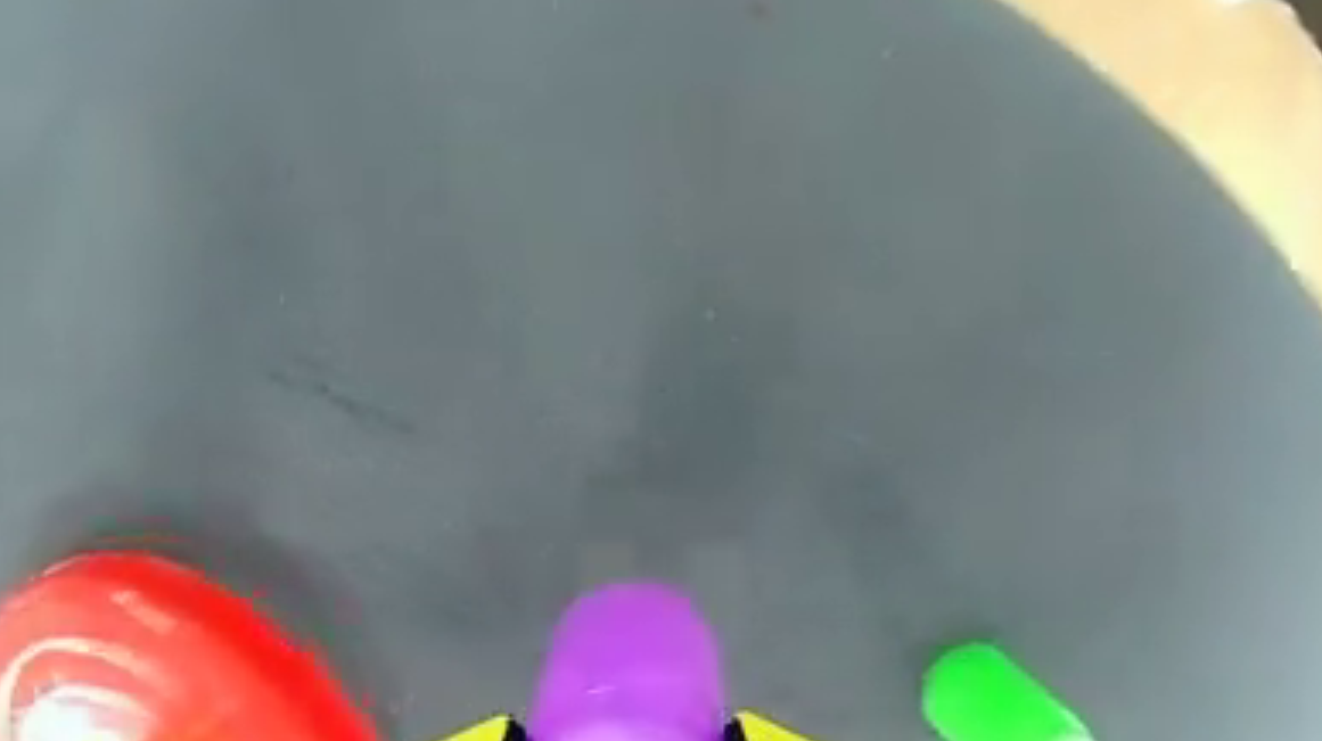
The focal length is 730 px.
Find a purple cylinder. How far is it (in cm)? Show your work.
Position in the image: (626, 708)
Edges: (531, 732), (719, 732)
Size in pixels = 719 − 531 = 188 px
True size ≈ 2.8 cm
Depth = focal length × true size / size in pixels = 730 × 2.8 / 188 = 10.9 cm
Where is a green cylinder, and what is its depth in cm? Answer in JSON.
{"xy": [1006, 725], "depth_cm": 14.7}
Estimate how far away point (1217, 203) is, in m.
0.165
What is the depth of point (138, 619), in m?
0.159
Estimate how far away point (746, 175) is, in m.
0.165
